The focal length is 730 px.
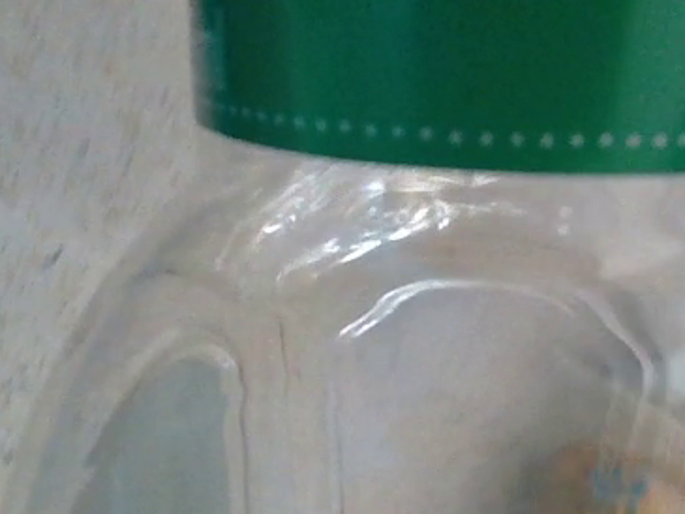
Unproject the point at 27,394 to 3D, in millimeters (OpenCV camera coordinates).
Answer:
(-101, 45, 247)

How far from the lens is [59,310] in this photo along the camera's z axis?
0.837 feet

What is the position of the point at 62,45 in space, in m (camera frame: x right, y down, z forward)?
(-0.098, -0.075, 0.276)

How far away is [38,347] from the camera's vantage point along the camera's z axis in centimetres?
25.1

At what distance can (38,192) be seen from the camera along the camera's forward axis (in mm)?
263

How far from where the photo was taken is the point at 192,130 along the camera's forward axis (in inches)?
10.89

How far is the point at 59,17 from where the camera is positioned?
0.278 m

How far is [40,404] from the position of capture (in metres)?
0.247

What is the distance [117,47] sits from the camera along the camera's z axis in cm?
27.9

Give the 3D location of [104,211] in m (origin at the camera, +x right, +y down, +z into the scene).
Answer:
(-0.082, -0.016, 0.265)

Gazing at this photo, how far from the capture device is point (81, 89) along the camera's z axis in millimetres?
273

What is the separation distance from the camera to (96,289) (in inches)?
10.17
